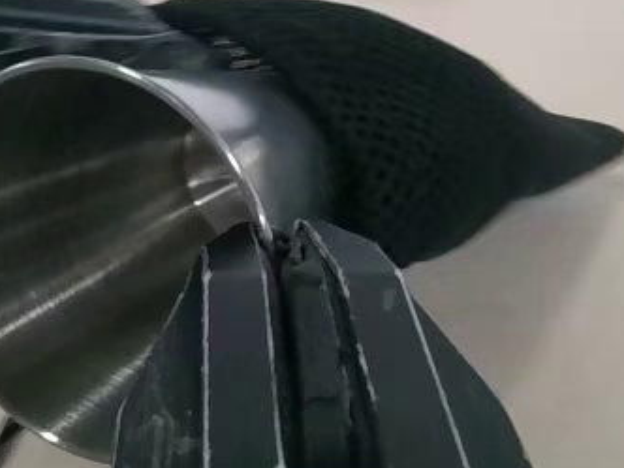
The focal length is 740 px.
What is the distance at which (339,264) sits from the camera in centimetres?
8.0

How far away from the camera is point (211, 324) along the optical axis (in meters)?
0.069

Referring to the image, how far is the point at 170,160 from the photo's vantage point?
0.520ft

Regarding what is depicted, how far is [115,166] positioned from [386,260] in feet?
0.269

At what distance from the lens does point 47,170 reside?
132 mm

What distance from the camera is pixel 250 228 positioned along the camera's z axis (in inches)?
3.54

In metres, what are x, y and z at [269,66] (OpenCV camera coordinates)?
(-0.008, -0.032, 0.139)

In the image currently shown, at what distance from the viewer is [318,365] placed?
0.069 meters

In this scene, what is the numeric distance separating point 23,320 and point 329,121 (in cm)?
6.8

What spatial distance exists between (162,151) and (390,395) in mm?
103

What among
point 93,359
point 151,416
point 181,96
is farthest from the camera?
point 93,359

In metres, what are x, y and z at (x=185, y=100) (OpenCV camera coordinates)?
(-0.016, -0.017, 0.090)

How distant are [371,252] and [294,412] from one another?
0.075 ft

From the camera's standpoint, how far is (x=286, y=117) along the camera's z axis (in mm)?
121

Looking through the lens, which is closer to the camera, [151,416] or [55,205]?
[151,416]

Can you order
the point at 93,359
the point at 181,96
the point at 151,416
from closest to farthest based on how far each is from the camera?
1. the point at 151,416
2. the point at 181,96
3. the point at 93,359

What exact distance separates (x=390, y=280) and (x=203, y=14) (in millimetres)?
83

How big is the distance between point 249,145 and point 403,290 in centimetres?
3.2

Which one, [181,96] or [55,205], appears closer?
[181,96]

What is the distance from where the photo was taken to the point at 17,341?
0.129 metres

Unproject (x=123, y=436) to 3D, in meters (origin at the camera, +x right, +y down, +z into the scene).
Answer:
(-0.016, 0.017, 0.061)

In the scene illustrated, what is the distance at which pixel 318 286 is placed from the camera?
7.7 centimetres

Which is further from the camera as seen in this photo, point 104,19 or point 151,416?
point 104,19
